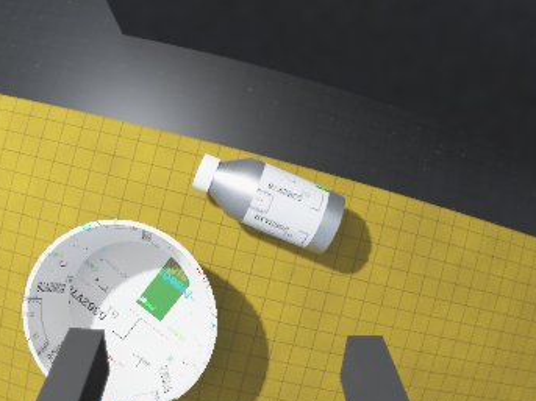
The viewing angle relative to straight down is 7 deg.
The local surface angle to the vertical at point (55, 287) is 15 deg.
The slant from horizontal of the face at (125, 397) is 79 deg.
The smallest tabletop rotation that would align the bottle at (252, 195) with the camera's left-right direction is 22 deg.
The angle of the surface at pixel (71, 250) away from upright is 13 deg.
